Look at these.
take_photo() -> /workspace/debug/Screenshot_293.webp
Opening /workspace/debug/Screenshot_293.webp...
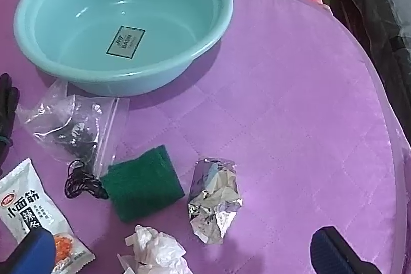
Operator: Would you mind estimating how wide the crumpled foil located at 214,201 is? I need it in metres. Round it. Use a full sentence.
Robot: A grasp on the crumpled foil located at 214,201 requires a jaw opening of about 0.05 m.
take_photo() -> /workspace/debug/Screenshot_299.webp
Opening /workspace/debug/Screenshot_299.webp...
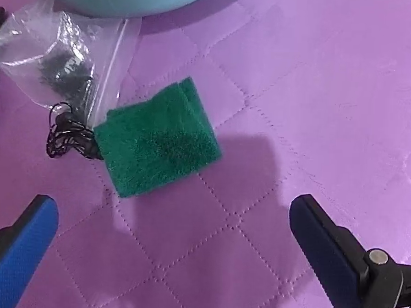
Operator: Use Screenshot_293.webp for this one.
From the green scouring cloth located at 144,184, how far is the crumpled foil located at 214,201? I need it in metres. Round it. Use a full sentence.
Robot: The distance of the green scouring cloth located at 144,184 from the crumpled foil located at 214,201 is about 0.08 m.
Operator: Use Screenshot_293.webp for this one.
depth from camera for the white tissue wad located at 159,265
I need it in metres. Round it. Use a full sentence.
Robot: The white tissue wad located at 159,265 has a depth from the camera of 0.26 m.
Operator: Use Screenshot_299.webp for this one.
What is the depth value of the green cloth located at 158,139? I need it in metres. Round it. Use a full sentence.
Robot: Looking through the camera, the green cloth located at 158,139 is about 0.19 m away.
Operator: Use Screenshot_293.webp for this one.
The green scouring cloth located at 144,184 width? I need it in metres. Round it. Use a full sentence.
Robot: From the image, the width of the green scouring cloth located at 144,184 is estimated at 0.08 m.
